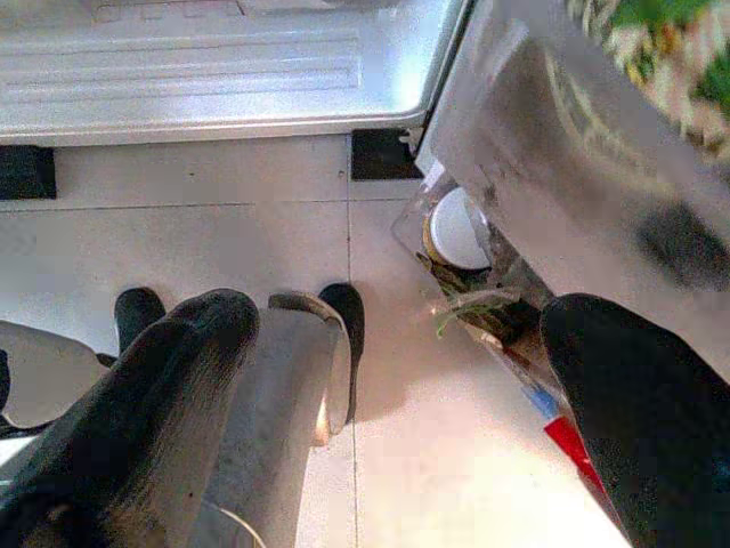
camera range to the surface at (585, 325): 0.087 metres
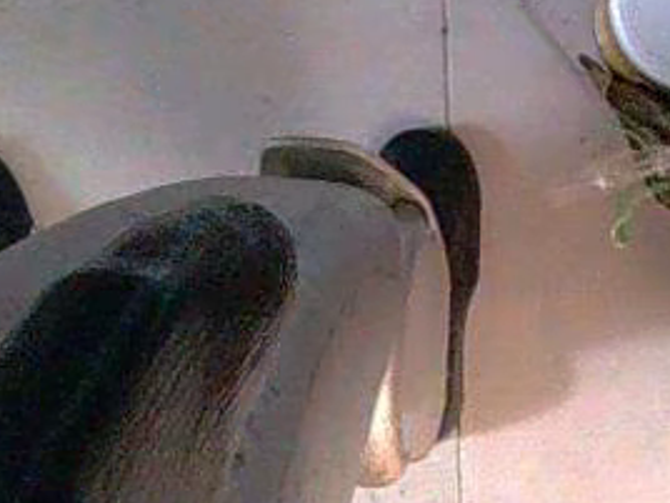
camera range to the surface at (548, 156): 0.617 metres
